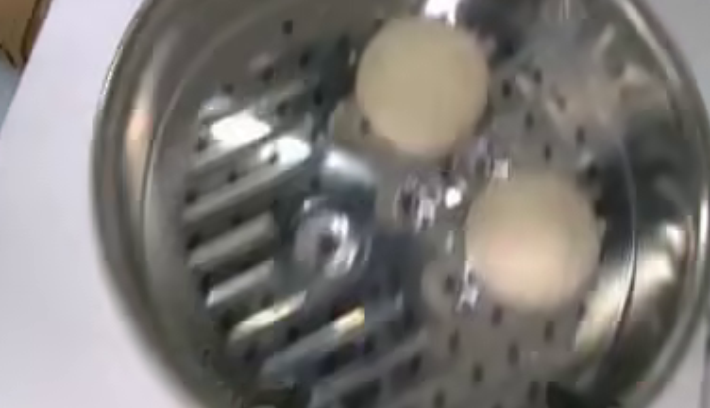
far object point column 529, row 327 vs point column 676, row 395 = Point column 676, row 395
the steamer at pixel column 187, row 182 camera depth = 34.7 cm
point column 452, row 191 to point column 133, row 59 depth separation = 6.7 cm
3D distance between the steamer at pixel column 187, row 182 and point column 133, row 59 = 7.8 cm
